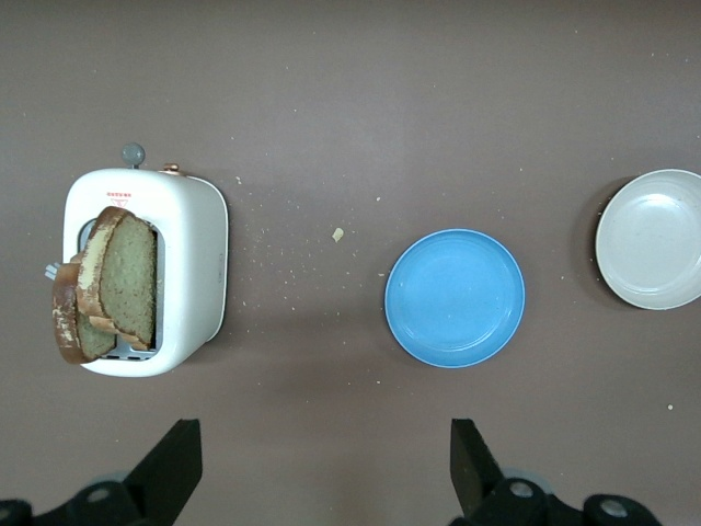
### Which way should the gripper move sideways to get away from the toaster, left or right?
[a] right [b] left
[a]

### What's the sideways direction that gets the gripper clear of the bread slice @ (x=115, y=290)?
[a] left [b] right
[b]

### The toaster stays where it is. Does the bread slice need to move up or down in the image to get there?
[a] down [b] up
[b]

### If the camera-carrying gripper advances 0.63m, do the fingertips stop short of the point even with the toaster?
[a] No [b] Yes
[a]

